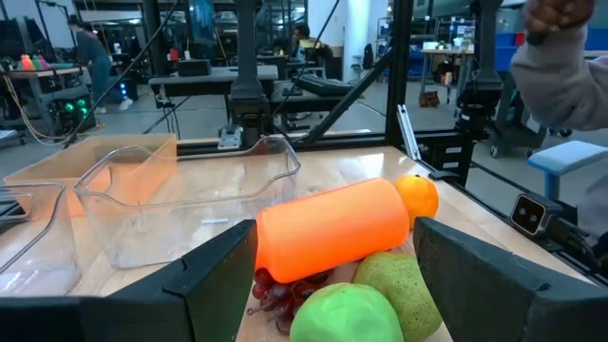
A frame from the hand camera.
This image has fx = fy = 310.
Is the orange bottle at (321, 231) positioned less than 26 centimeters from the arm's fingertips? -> yes
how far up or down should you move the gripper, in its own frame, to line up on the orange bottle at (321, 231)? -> down 8.6 centimeters
